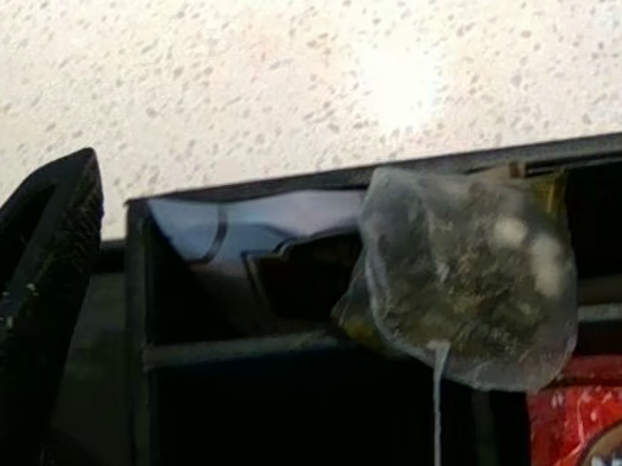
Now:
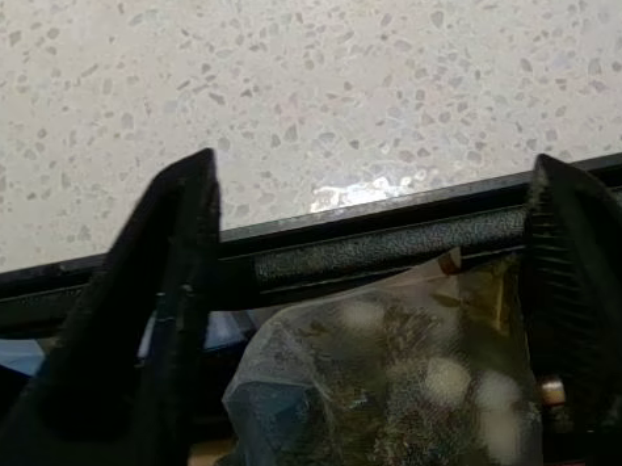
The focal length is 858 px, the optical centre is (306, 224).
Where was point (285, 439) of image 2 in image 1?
[394, 252]
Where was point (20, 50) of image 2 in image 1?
[180, 82]
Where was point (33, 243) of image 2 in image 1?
hidden
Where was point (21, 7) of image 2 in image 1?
[186, 51]
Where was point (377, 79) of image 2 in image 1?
[464, 122]
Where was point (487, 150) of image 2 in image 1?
hidden
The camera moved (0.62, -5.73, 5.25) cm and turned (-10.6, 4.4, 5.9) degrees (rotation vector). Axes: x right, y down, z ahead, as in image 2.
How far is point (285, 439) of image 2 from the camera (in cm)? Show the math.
In image 1: (394, 252)
Lens distortion: small
With the camera's turn undone = (394, 252) rotated by (10.6, -4.4, -5.9) degrees = (323, 87)
Disparity in y = 87 − 439 = -352 px
Pixels from centre = 87 − 224 = -137 px
Depth = (focal length × move down − pixels from centre × move ahead) / disparity = (858 × (-5.73) − (-137) × 5.25) / (-352) = (-4916.34 − (-719.25)) / (-352) = -4197.09 / (-352) = 11.9 cm
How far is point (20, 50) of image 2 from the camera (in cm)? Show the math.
In image 1: (180, 82)
Lens distortion: small
With the camera's turn undone = (180, 82) rotated by (10.6, -4.4, -5.9) degrees = (80, -73)
Disparity in y = -73 − 50 = -123 px
Pixels from centre = -73 − 224 = -297 px
Depth = (focal length × move down − pixels from centre × move ahead) / disparity = (858 × (-5.73) − (-297) × 5.25) / (-123) = (-4916.34 − (-1559.25)) / (-123) = -3357.09 / (-123) = 27.3 cm
